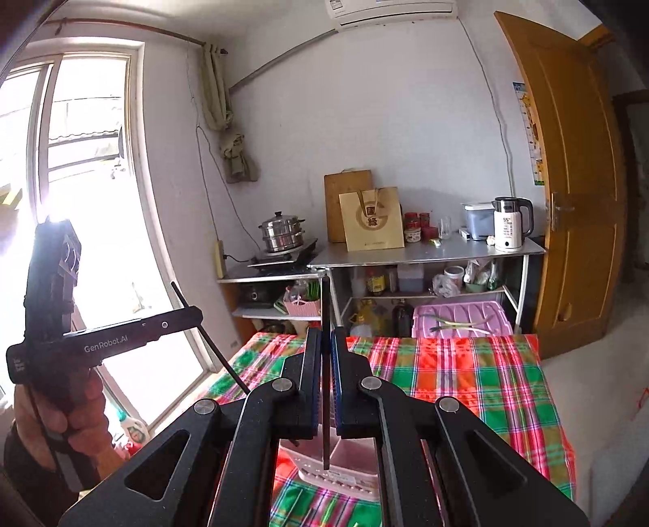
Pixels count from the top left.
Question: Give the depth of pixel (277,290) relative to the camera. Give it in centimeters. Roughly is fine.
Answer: ~156 centimeters.

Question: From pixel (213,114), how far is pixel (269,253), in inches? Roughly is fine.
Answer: ~41 inches.

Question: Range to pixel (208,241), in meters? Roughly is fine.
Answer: ~1.42 meters.

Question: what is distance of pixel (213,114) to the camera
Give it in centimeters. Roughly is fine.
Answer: ~130 centimeters.

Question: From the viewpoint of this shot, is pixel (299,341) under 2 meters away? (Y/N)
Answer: Y.

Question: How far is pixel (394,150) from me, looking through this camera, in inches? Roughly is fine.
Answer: ~52 inches.

